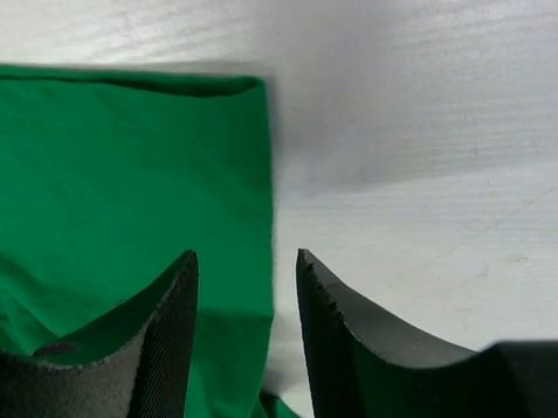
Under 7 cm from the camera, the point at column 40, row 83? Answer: no
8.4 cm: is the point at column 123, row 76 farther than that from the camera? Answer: yes
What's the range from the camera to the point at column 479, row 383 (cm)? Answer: about 4.0 cm
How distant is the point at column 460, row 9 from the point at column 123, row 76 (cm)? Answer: about 9.6 cm
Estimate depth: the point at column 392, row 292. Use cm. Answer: about 19.6 cm
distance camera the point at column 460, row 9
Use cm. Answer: about 11.4 cm
